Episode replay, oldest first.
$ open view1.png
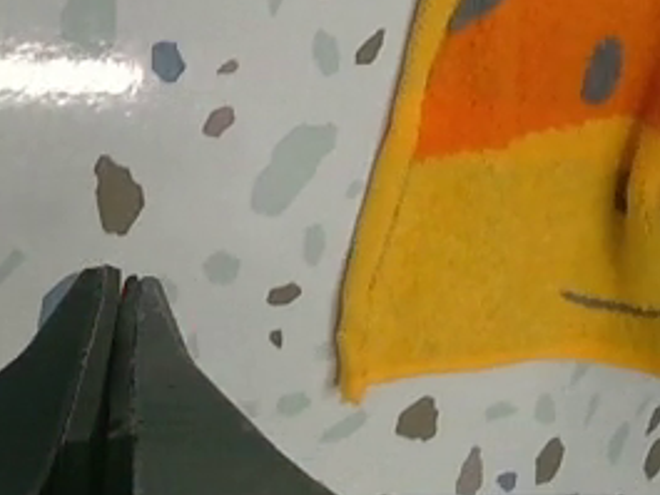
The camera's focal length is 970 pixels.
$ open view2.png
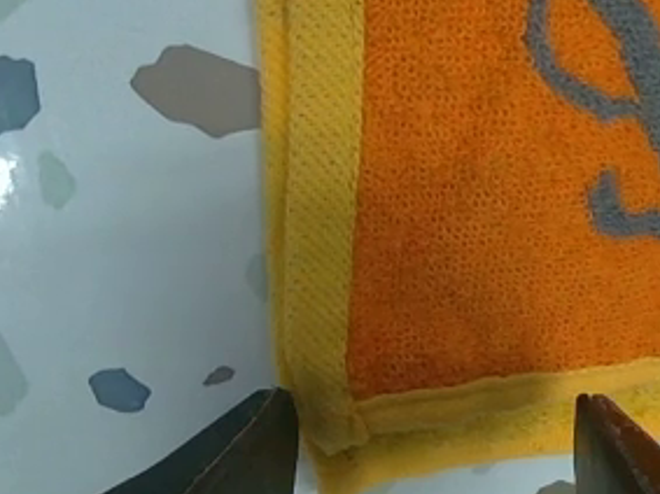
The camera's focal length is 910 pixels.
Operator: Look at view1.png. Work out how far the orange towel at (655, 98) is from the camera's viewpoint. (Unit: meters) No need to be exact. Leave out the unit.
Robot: 0.31
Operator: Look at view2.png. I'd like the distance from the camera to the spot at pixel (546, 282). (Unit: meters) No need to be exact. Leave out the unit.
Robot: 0.15
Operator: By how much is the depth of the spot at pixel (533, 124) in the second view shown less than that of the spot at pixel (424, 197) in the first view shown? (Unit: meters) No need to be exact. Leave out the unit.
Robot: 0.12
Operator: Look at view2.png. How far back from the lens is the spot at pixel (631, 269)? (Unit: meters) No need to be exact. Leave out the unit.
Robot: 0.15
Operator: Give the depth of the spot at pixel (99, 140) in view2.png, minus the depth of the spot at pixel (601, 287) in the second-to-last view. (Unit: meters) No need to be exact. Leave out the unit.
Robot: -0.19
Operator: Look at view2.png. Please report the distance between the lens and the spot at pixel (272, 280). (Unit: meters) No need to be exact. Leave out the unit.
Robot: 0.15
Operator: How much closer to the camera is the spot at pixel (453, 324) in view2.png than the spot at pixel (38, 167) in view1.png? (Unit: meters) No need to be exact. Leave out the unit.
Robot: 0.04
